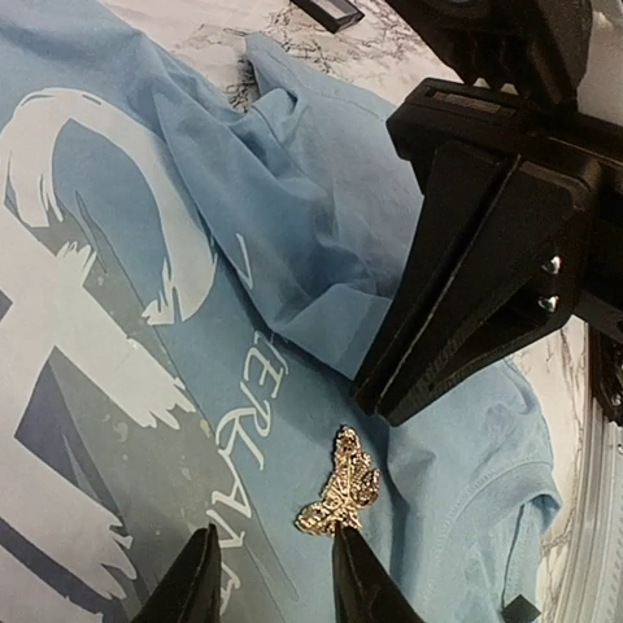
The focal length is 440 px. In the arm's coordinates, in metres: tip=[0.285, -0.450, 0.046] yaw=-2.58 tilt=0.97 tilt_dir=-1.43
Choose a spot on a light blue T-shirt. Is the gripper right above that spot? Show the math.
Light blue T-shirt: pixel (110, 266)
Where the gripper would land: (221, 539)
Gap right in the picture ≈ -0.041 m
Gap up in the picture ≈ 0.081 m
Picture right, in the arm's axes = (cos(yaw), sin(yaw)) = (cos(-2.58), sin(-2.58)) = (-0.846, -0.533)
Picture up, in the arm's axes = (-sin(yaw), cos(yaw)) = (0.533, -0.846)
Move = gap right × picture right + gap up × picture up = -0.041 × (-0.846, -0.533) + 0.081 × (0.533, -0.846) = (0.078, -0.047) m
Goal = tip + move = (0.285, -0.450) + (0.078, -0.047) = (0.363, -0.497) m
Length of the move = √(0.078² + (-0.047)²) = 0.091 m
Lined up (within 0.02 m)? 0.091 ≥ 0.02, so no
